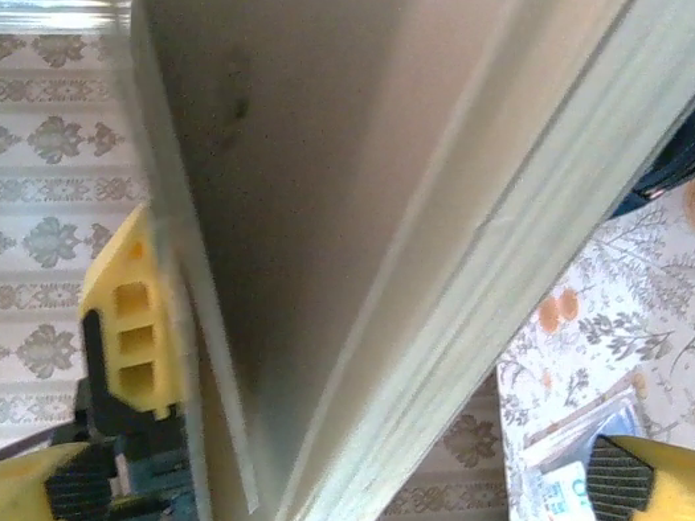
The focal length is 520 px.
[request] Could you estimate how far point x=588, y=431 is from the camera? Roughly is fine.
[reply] 438 millimeters
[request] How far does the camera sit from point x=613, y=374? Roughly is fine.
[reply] 402 millimeters
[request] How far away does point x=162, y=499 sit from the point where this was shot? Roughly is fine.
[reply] 168 millimeters
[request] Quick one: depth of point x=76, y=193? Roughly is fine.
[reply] 684 millimeters
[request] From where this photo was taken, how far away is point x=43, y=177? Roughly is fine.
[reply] 682 millimeters
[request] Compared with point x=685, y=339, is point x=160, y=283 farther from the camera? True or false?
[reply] false
